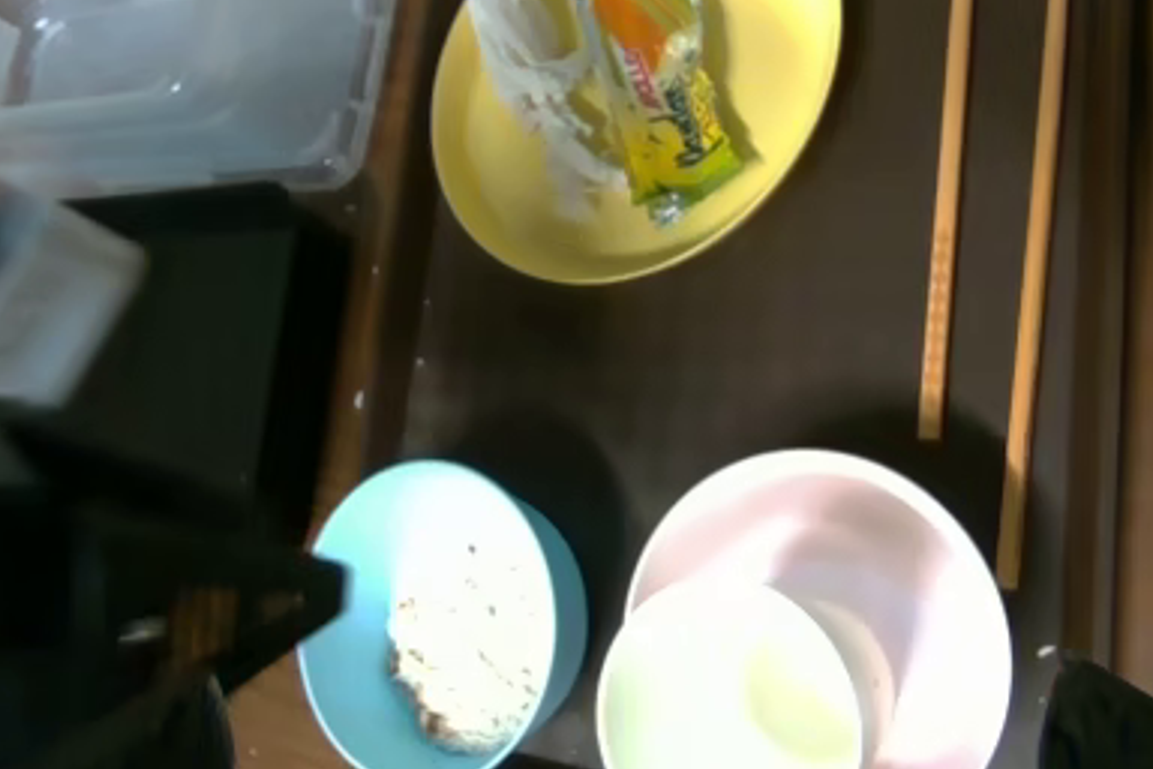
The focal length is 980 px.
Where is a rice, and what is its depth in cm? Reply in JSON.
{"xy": [475, 596], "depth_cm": 39.0}
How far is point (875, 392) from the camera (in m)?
0.341
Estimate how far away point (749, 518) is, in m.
0.323
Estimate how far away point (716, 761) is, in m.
0.259
